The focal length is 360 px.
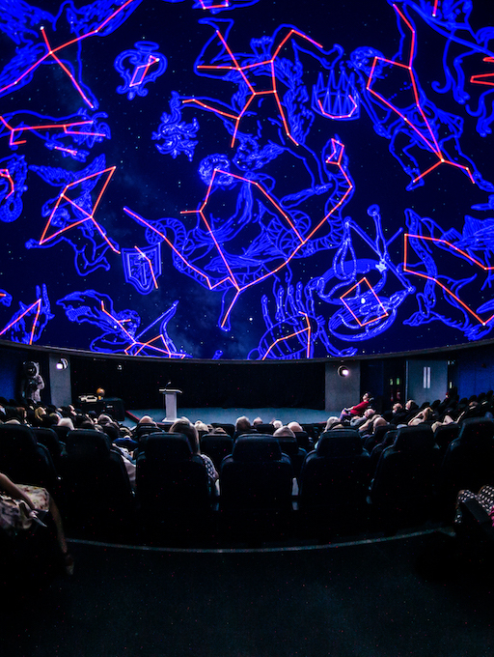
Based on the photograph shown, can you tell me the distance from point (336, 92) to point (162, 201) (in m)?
5.86

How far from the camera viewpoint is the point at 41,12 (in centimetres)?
756

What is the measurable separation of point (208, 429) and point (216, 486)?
7.86ft

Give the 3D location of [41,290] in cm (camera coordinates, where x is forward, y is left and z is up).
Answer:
(1086, 628, 116)

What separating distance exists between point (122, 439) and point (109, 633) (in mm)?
3721

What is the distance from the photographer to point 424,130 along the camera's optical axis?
9547 millimetres

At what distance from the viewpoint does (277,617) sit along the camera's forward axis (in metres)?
2.00

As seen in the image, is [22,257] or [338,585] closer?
[338,585]

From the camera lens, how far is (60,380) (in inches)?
522

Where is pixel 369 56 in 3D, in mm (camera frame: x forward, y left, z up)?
(8883, -3043, 6771)

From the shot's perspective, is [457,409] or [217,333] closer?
[457,409]

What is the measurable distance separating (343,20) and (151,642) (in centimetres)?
1133

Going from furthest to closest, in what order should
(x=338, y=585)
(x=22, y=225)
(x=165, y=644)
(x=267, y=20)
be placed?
(x=22, y=225), (x=267, y=20), (x=338, y=585), (x=165, y=644)

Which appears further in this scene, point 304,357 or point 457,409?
point 304,357

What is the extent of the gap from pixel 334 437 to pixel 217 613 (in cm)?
139

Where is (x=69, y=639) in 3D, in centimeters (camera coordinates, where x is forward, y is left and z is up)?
(183, 91, -159)

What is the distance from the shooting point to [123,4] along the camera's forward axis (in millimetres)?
7793

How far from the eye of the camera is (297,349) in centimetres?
1179

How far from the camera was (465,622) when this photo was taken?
1920mm

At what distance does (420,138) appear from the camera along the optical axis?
9.71 meters

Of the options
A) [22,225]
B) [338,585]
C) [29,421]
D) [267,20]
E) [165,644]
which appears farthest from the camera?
[22,225]

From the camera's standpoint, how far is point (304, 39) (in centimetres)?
885

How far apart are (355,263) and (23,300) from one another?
10.2 metres
